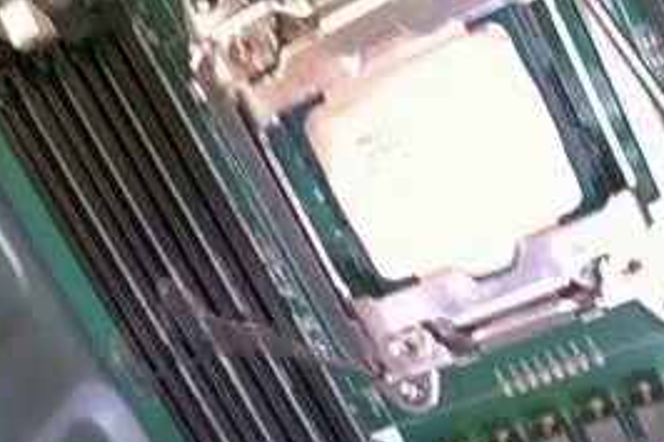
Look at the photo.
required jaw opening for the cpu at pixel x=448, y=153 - 0.043 metres
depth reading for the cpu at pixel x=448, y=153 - 0.185 metres
